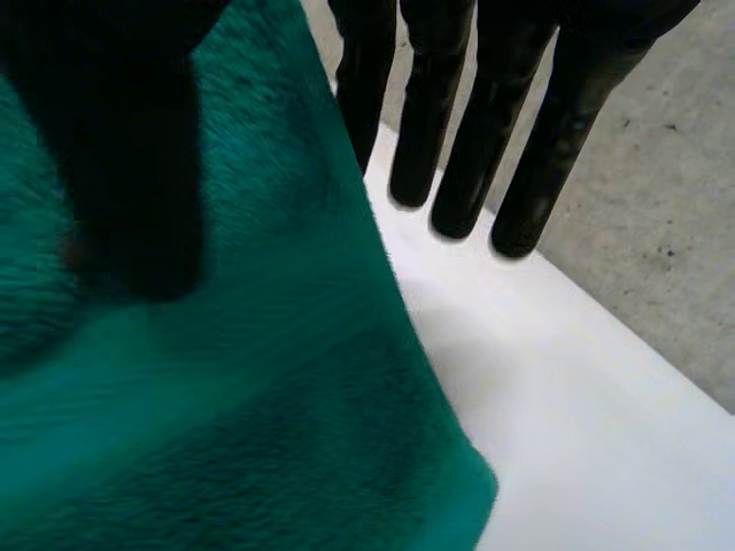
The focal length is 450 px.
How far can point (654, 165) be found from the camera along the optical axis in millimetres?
428

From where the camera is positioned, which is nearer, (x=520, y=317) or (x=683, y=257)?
(x=520, y=317)

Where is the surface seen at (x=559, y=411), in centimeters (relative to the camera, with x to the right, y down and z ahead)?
(9.5, 6.8, 21.8)

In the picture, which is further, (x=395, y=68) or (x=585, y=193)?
(x=395, y=68)

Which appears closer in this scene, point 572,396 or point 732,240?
point 572,396

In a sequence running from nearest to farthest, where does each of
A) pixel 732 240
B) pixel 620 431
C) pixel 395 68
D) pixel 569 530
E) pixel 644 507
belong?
pixel 569 530, pixel 644 507, pixel 620 431, pixel 732 240, pixel 395 68

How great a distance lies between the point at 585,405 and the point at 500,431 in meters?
0.088

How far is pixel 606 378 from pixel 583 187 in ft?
0.817

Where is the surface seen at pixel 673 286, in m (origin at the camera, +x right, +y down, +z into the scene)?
(0.290, 0.014, 0.420)

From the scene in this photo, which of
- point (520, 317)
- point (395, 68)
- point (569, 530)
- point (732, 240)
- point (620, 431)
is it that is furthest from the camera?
point (395, 68)

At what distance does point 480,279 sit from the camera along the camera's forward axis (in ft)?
1.025

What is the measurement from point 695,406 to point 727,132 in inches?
9.41

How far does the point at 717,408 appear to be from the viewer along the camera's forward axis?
38.4 centimetres

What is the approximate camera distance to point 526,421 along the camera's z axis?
19.5 centimetres

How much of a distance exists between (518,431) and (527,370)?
57 mm

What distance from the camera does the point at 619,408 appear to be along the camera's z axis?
262 mm

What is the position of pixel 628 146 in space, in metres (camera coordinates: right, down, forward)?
(0.261, -0.124, 0.442)

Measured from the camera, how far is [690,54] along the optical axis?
40.8 cm

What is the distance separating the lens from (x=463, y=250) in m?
0.343

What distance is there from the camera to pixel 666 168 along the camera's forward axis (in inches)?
16.59

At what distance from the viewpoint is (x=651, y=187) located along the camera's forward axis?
1.409ft

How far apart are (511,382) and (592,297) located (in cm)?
29.9

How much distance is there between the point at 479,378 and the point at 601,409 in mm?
93
